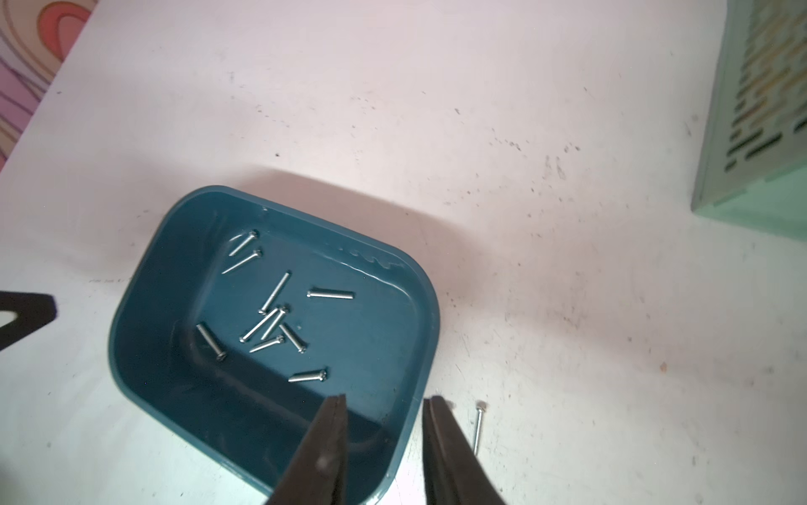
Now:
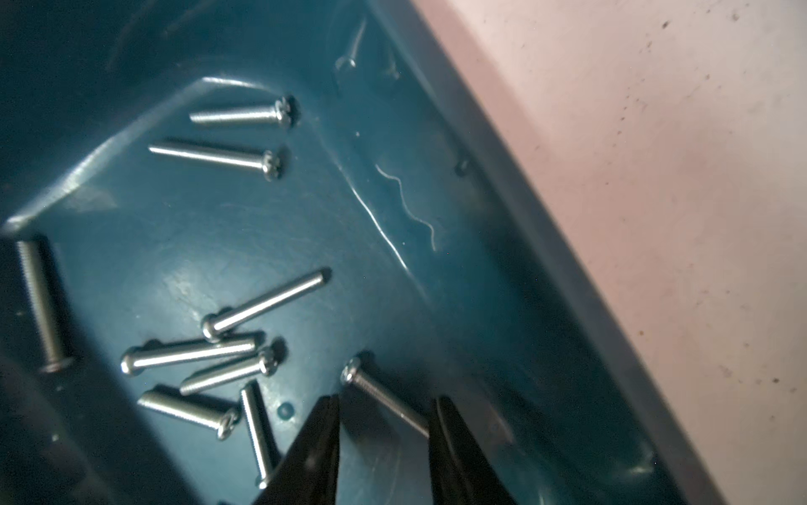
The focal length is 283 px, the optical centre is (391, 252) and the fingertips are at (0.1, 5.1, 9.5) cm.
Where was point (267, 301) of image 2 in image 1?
[275, 292]
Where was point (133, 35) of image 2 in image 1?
[207, 243]
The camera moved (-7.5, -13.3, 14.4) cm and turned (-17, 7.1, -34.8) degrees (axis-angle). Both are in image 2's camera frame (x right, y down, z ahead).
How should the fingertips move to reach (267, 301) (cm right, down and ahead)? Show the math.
Same point in image 1: (275, 292)
Lens distortion: small
Corrected for the turn = (275, 292) rotated by (17, -7.1, 34.8) degrees = (252, 119)
Parallax in y = 119 − 301 = -182 px
Pixels from centre = 119 − 252 = -133 px
Depth = (focal length × move down − pixels from centre × move ahead) / parallax = (283 × (-13.3) − (-133) × 14.4) / (-182) = (-3763.9 − (-1915.2)) / (-182) = -1848.7 / (-182) = 10.2 cm
Right of the camera = (x − centre x) × depth / focal length = (267 − 391) × 10.2 / 283 = -4.5 cm
Down from the camera = (y − centre y) × depth / focal length = (301 − 252) × 10.2 / 283 = 1.8 cm
From the fingertips = (right, down, depth) − fingertips = (-4.5, 1.8, 10.2) − (0.1, 5.1, 9.5) = (-4.6, -3.3, 0.7) cm
Would the fingertips close on that exact spot? no
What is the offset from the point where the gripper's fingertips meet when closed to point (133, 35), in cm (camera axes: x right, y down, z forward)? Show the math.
Same point in image 1: (207, 243)
Lens distortion: small
Corrected for the turn = (207, 243) rotated by (17, -7.1, 34.8) degrees = (203, 12)
Parallax in x = 203 − 133 = 70 px
Pixels from centre = 203 − 391 = -188 px
Depth = (focal length × move right − pixels from centre × move ahead) / parallax = (283 × (-7.5) − (-188) × 14.4) / 70 = (-2122.5 − (-2707.2)) / 70 = 584.7 / 70 = 8.4 cm
Right of the camera ≈ -7.7 cm
Down from the camera ≈ -6.0 cm
From the fingertips = (right, down, depth) − fingertips = (-7.7, -6.0, 8.4) − (0.1, 5.1, 9.5) = (-7.8, -11.1, -1.1) cm
Would the fingertips close on that exact spot? no
